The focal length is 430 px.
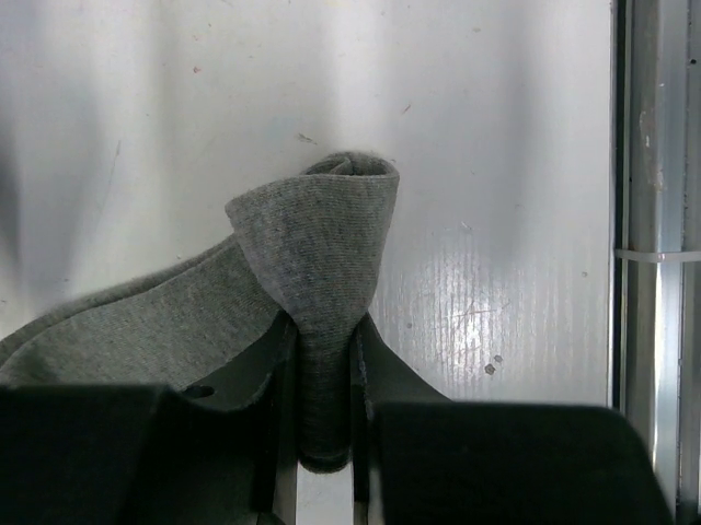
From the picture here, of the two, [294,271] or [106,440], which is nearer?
[106,440]

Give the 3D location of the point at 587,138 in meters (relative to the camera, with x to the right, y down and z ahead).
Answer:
(0.090, -0.048, 0.159)

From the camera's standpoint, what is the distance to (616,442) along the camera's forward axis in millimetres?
32

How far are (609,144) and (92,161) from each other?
19.8 cm

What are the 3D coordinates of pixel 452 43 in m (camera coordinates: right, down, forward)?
(0.039, -0.083, 0.159)

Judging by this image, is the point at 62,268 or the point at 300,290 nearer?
the point at 300,290

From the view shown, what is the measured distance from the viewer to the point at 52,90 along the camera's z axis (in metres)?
0.165

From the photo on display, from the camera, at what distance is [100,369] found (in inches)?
6.33

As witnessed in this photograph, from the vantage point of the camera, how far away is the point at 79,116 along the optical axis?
165mm

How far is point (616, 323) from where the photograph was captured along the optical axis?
0.162 meters

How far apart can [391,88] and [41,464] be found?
158 mm

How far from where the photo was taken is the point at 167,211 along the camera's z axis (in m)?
0.166

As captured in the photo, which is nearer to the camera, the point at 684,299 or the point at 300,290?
the point at 300,290

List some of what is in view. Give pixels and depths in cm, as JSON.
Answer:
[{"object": "metal rail", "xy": [646, 273], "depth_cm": 16.0}, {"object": "white table", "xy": [493, 164], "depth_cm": 16.1}, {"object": "grey sock", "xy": [312, 235], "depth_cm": 11.4}]

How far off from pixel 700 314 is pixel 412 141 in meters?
0.126

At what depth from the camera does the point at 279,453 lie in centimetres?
7.7

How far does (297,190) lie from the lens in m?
0.115

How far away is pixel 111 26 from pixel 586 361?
0.224 meters
